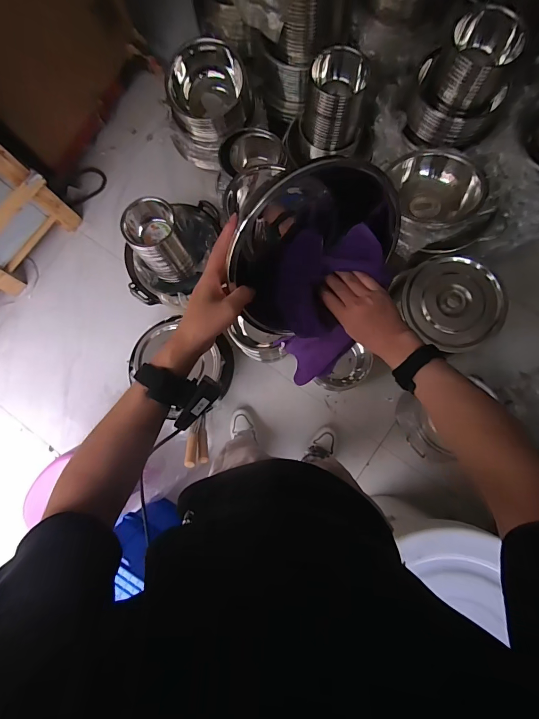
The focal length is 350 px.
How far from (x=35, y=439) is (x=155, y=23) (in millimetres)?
1807

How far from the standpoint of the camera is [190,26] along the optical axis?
151.5 centimetres

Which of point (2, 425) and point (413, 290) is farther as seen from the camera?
point (2, 425)

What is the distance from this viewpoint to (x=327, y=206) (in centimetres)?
50.0

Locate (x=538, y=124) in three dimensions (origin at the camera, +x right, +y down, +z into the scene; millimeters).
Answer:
(718, -627, 942)

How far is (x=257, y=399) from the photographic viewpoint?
56.45 inches

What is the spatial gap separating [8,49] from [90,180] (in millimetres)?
459

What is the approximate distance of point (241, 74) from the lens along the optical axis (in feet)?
3.75

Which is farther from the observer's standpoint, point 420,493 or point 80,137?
point 80,137

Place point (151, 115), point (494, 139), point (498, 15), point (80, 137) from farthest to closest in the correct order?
point (151, 115), point (80, 137), point (494, 139), point (498, 15)

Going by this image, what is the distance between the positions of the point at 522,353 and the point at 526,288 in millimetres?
273

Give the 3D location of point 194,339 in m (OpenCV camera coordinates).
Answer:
(-0.085, -0.022, 0.398)

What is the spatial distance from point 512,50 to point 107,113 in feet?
4.92

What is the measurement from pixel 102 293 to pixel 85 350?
27.0 centimetres

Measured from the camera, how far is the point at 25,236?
138.7 centimetres

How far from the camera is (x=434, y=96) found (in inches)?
40.47

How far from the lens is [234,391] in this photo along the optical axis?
55.55 inches

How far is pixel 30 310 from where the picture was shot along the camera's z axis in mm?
1510

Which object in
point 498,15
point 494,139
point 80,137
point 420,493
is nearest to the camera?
point 498,15

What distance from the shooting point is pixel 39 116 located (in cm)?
132.3

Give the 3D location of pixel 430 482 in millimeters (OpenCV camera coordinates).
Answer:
(559, 426, 1223)

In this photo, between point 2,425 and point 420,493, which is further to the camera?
point 2,425

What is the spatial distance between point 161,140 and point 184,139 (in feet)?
1.06
